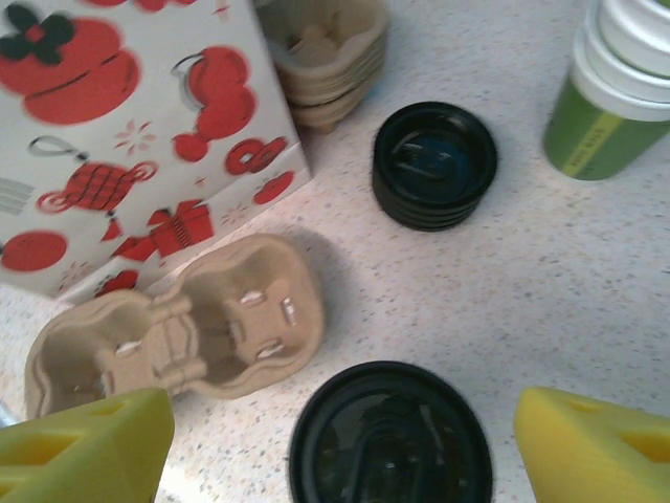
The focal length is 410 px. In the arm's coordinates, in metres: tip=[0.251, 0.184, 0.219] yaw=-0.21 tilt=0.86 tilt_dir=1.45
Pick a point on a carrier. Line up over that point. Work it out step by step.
Carrier: pixel (179, 325)
Where the gripper would land: (364, 417)
Offset right in the picture ≈ -0.131 m
Offset up in the picture ≈ 0.062 m
Picture right, in the arm's axes = (cos(yaw), sin(yaw)) = (cos(-0.21), sin(-0.21)) = (0.978, -0.208)
Picture up, in the arm's axes = (-sin(yaw), cos(yaw)) = (0.208, 0.978)
Move = offset right × picture right + offset up × picture up = -0.131 × (0.978, -0.208) + 0.062 × (0.208, 0.978) = (-0.115, 0.088) m
Target = tip + move = (0.251, 0.184) + (-0.115, 0.088) = (0.136, 0.272) m
Distance to move = √((-0.115)² + 0.088²) = 0.145 m
Lined up before the move (within 0.02 m)? 0.145 ≥ 0.02, so no
